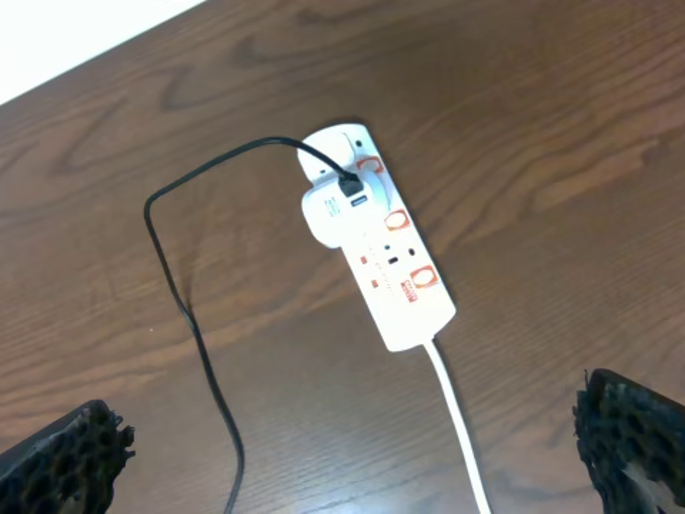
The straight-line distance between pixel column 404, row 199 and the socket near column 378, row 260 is 6.9 cm.
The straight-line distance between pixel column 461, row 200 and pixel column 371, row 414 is 20.5 cm.
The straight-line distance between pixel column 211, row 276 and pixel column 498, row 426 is 28.7 cm.
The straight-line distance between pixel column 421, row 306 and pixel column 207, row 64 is 33.0 cm.
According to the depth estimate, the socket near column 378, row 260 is 39.5 cm from the camera.
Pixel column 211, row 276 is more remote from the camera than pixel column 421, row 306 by 5.8 cm.
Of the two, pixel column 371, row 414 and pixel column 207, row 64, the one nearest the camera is pixel column 371, row 414.
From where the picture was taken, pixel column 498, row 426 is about 38.7 cm away.
